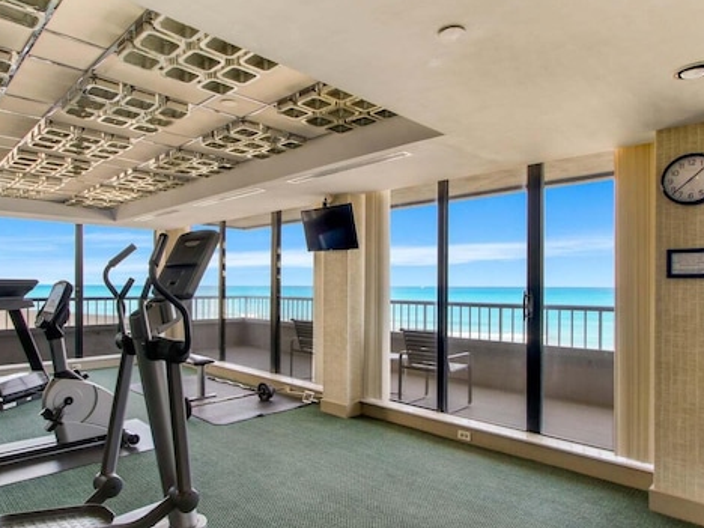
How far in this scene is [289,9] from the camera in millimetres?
1702

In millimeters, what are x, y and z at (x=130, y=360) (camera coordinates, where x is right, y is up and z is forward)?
(-1353, -585, 2766)

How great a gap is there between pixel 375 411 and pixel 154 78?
389 cm

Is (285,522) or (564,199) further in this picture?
(564,199)

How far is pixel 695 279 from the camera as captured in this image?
2977 millimetres

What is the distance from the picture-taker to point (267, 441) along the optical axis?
170 inches

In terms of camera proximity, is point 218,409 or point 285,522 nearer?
point 285,522

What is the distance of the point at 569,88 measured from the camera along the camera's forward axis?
2.47 m

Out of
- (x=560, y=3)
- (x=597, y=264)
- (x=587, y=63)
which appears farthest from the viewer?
(x=597, y=264)

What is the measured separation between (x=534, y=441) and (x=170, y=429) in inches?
114

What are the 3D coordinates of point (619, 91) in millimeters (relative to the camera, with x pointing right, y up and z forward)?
(1387, 905, 2512)

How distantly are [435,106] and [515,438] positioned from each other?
2.88m

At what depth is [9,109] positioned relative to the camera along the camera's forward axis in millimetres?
3327

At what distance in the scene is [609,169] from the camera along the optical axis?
508 centimetres

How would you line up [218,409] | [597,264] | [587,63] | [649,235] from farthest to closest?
[597,264] → [218,409] → [649,235] → [587,63]

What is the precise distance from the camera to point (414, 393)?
618 centimetres

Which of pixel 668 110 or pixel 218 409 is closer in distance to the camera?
pixel 668 110

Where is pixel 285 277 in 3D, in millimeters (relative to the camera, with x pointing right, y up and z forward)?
(-1035, -204, 7074)

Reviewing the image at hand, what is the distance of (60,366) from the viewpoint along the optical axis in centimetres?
419

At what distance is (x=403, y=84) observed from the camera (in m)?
2.40

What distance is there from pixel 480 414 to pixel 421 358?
0.86 m

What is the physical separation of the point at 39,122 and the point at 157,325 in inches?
87.0

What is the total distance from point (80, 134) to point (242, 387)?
396 centimetres
